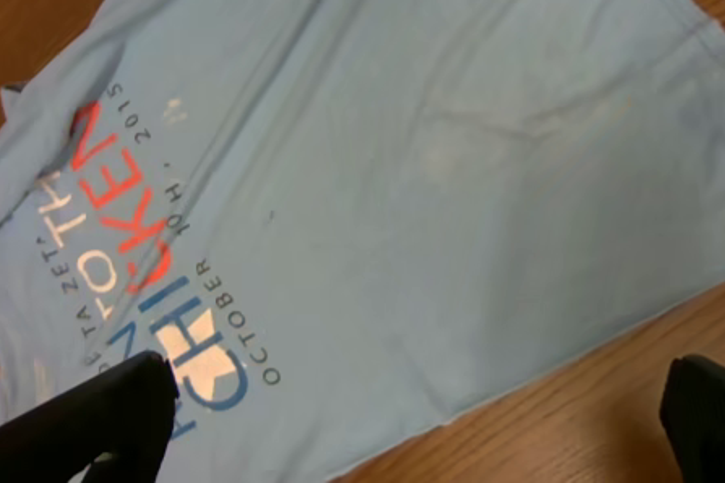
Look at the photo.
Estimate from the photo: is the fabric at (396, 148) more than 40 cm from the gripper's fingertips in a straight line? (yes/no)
No

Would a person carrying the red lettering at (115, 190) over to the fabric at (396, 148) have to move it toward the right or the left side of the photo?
right

